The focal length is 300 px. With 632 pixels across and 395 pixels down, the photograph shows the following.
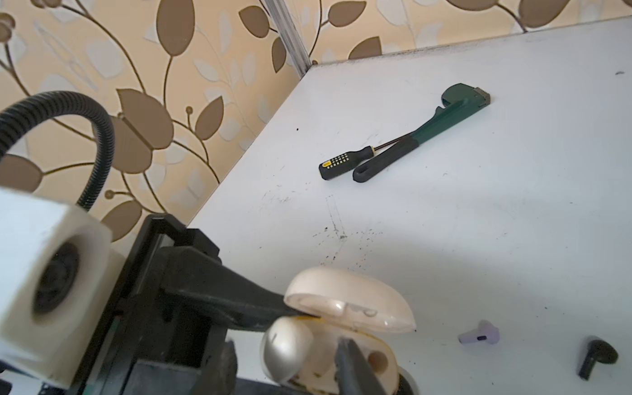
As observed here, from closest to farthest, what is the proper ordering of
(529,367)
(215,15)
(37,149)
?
(529,367), (37,149), (215,15)

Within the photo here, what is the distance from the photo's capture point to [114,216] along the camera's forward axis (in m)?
0.560

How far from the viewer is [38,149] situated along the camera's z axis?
0.452 metres

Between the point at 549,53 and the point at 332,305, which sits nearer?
the point at 332,305

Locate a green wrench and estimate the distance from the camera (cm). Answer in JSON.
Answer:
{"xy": [432, 132], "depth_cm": 47.8}

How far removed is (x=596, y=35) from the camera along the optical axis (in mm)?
481

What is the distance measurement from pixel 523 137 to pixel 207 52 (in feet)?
2.008

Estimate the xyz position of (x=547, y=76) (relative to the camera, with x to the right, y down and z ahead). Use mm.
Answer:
(330, -166, 470)

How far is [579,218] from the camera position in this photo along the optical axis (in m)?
0.337

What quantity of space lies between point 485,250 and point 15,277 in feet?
1.258

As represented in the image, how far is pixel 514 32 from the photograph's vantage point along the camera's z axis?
0.583 metres

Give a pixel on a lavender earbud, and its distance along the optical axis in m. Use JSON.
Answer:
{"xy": [478, 333], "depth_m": 0.301}

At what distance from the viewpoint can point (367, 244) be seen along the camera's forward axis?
415 millimetres

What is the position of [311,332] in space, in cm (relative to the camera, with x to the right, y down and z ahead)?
(-0.2, 4.6, 11.5)

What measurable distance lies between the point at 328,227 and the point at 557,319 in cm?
25.9

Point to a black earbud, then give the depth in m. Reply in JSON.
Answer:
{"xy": [595, 355], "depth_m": 0.264}

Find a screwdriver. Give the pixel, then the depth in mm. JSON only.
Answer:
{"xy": [345, 160], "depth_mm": 498}

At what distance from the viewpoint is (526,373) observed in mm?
280

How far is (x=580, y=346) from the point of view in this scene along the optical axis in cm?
27.7

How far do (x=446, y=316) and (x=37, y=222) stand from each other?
1.128ft

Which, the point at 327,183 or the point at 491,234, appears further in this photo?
the point at 327,183
